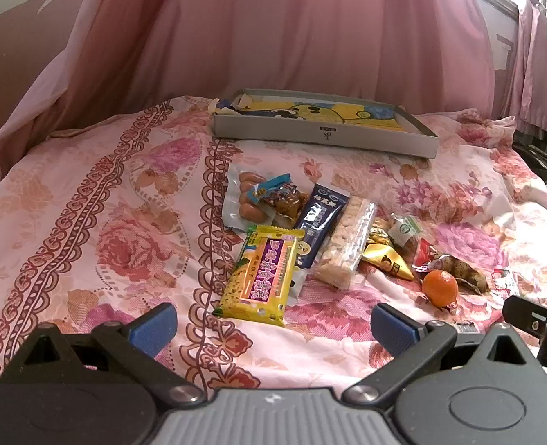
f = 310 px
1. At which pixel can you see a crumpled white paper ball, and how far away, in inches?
This image doesn't seem to have a crumpled white paper ball in it.
2. Tell me the distance from the viewpoint to the yellow packet at (262, 276). Round it. Reply in plain English.
Relative to the camera, the yellow packet at (262, 276) sits at a depth of 10 in.
3. What's the distance from my viewpoint to the dark blue packet? Round it. Reply in plain English.
In this image, the depth of the dark blue packet is roughly 13 in.
4. Find the shallow grey box and give the pixel.
(325, 134)
5. Order the point at (499, 237) and the point at (477, 388) by distance to the camera: which is closest? Reply in plain English.
Comparing the point at (499, 237) with the point at (477, 388), the nearer to the camera is the point at (477, 388).
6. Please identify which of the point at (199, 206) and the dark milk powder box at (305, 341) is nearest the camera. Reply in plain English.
No dark milk powder box in view, so I can't say.
7. Give me the range from the camera to the point at (415, 150). Round it. Reply in plain English.
The estimated depth of the point at (415, 150) from the camera is 17 in.
